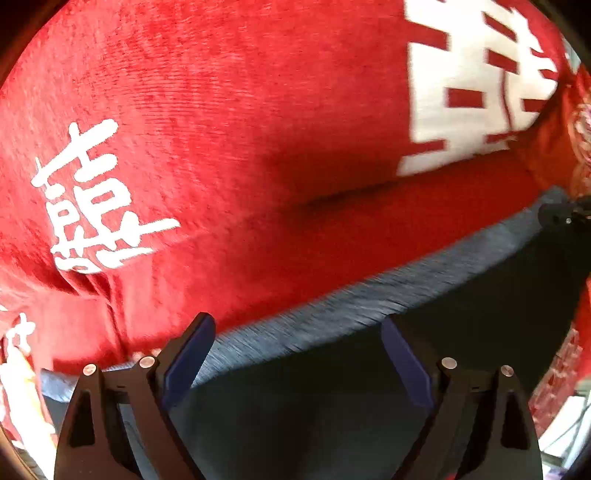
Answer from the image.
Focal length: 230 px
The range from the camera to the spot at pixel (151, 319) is 17.9cm.
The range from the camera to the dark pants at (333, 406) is 11.9cm.
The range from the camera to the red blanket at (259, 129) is 12.0cm.
